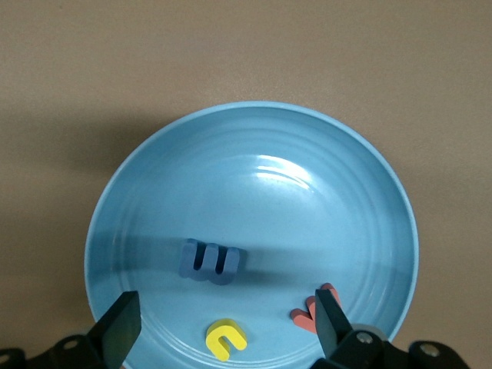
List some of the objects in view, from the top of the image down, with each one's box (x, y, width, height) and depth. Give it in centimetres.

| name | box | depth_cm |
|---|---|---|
| blue plate | [85, 101, 333, 268] | 19.4 |
| yellow letter | [206, 319, 41, 42] | 19.7 |

